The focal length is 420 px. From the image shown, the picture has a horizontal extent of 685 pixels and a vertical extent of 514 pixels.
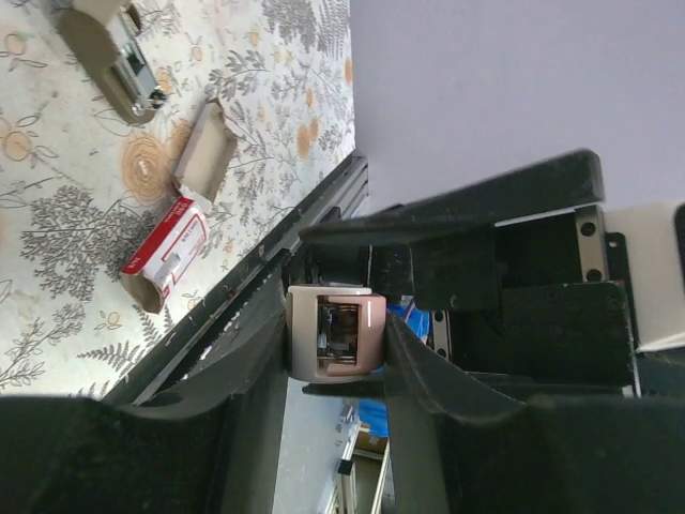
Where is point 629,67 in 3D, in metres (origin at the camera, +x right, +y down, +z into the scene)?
(0.422, -0.288, 0.609)

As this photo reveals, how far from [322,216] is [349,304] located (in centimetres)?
46.0

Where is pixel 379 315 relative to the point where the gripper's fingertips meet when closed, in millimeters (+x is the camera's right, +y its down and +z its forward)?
(14, -2, -21)

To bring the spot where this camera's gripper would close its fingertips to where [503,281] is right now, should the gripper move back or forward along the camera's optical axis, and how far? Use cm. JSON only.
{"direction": "forward", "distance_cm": 5.2}

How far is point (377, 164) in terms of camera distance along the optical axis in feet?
2.596

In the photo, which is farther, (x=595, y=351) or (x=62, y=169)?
(x=62, y=169)

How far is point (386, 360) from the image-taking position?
0.404ft

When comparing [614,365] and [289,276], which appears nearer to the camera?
[614,365]

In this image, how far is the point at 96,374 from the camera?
0.753 feet

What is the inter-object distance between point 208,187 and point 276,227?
169 mm

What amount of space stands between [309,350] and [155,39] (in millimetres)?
230

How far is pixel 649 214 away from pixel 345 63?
1.760ft

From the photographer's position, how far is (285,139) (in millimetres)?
442

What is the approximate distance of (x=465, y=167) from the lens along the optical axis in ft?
2.472

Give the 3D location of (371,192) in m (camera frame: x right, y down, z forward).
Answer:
(0.053, -0.139, 0.828)

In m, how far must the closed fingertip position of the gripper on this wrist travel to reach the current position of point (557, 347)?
0.099

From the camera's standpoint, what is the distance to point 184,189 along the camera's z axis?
0.277 metres

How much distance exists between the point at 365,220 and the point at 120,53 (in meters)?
0.148

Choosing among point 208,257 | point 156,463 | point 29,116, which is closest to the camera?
point 156,463

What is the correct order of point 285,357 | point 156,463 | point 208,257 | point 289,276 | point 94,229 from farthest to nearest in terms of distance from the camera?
point 289,276, point 208,257, point 94,229, point 285,357, point 156,463

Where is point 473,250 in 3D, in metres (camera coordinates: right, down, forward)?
(0.062, -0.006, 0.201)

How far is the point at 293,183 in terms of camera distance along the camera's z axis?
0.472 metres

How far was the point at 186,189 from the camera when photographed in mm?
280

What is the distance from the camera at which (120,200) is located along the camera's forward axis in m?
0.236

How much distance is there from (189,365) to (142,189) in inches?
5.49

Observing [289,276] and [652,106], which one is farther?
[652,106]

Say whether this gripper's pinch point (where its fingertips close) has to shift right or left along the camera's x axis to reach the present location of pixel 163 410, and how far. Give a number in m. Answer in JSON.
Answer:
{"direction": "left", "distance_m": 0.023}
